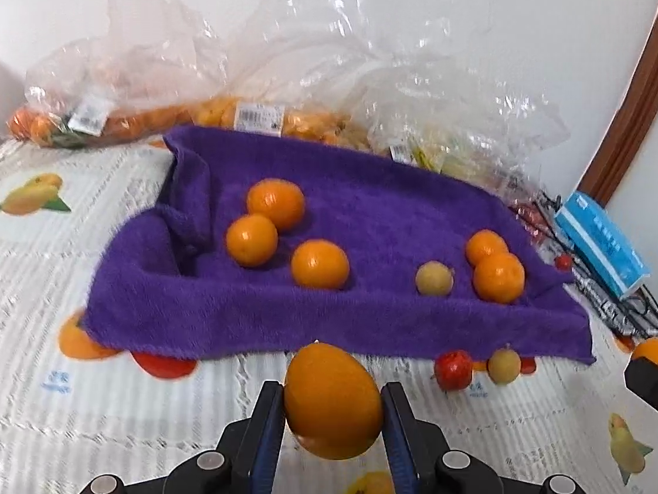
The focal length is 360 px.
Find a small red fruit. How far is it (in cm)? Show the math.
Position in the image: (454, 370)
Edge pixels: (453, 351), (453, 391)
Span in pixels = 391 - 351 = 40 px
Real span ≈ 2.3 cm
Distance = focal length * real span / span in pixels = 360 * 2.3 / 40 = 20.7 cm
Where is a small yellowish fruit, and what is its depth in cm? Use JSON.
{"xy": [435, 279], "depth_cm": 24.1}
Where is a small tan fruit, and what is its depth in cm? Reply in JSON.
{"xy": [504, 366], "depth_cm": 21.5}
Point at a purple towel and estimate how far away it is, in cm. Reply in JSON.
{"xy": [385, 193], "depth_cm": 35.3}
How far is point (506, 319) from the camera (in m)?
0.219
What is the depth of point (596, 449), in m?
0.205
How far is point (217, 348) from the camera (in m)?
0.173
